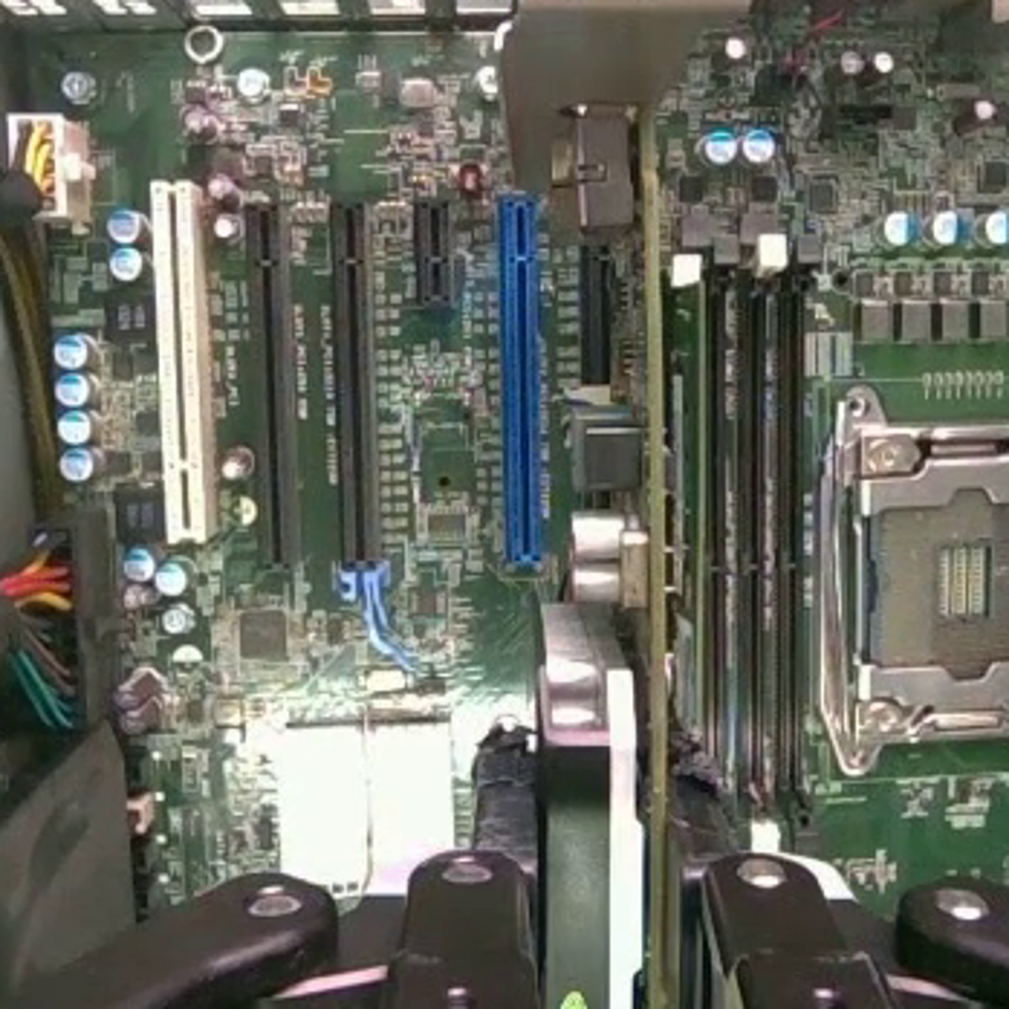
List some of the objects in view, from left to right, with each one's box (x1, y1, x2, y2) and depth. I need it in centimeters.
white PCI slot: [150, 182, 217, 544]; 27.4 cm
black PCIe slot: [246, 205, 301, 567]; 28.1 cm
black PCIe slot: [330, 205, 382, 567]; 28.3 cm
black PCIe slot: [413, 199, 454, 306]; 27.9 cm
blue PCIe slot: [497, 197, 546, 570]; 28.7 cm
black PCIe slot: [578, 246, 616, 385]; 28.4 cm
black memory slot: [697, 272, 737, 778]; 29.7 cm
black memory slot: [734, 272, 772, 807]; 28.9 cm
black memory slot: [772, 275, 810, 812]; 29.1 cm

